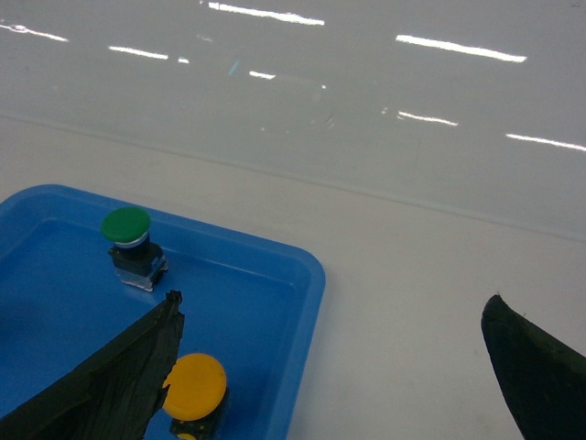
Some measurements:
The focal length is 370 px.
Is less or more of the green button @ (x=124, y=225) found on the photo's left half than on its right half?
a. more b. less
a. more
Which image half, right or left, should the arm drop a lid in so it shares a side with the yellow button @ (x=196, y=379)?
a. right b. left
b. left
Rotate the picture 90 degrees clockwise: which edge, bottom or top, is the green button @ (x=124, y=225) now closer to?
a. top b. bottom
a. top
